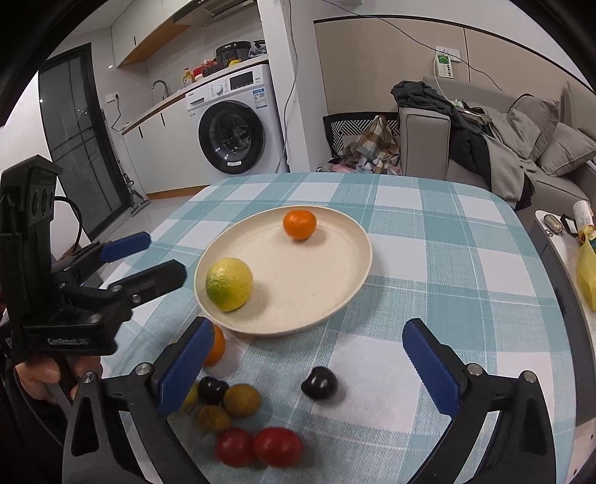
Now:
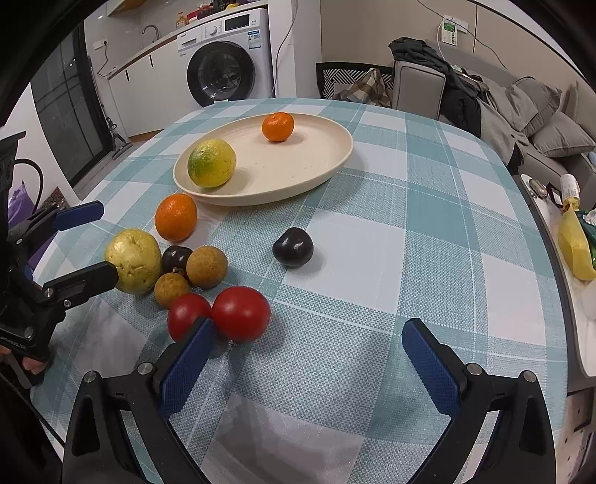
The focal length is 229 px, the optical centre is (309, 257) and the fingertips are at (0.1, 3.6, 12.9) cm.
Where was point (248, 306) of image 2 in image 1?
[283, 444]
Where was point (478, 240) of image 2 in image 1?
[495, 337]
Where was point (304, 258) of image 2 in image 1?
[330, 394]
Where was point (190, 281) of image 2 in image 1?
[229, 412]
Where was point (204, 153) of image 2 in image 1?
[219, 282]
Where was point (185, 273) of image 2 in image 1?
[223, 404]
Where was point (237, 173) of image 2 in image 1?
[256, 289]
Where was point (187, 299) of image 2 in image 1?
[231, 434]
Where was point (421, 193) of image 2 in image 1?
[440, 295]
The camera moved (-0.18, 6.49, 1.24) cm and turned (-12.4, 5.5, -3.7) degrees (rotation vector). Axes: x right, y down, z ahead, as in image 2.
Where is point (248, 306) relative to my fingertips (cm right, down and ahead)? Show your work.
In image 1: (283, 444)
Lens distortion: too large to triangulate
Depth by eye ≈ 11.1 cm
Right of the camera ≈ -3.1 cm
Down from the camera ≈ 2.5 cm
Offset = (right, down, depth) − fingertips = (-3.1, 2.5, 11.1) − (0.1, 3.6, 12.9) = (-3.2, -1.1, -1.8) cm
Between the fingers? maybe
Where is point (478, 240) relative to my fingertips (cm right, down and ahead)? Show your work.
In image 1: (495, 337)
Lens distortion: too large to triangulate
Depth by eye ≈ 16.5 cm
Right of the camera ≈ 15.2 cm
Down from the camera ≈ -1.5 cm
Offset = (right, down, depth) − fingertips = (15.2, -1.5, 16.5) − (0.1, 3.6, 12.9) = (15.1, -5.1, 3.6) cm
Between the fingers? no
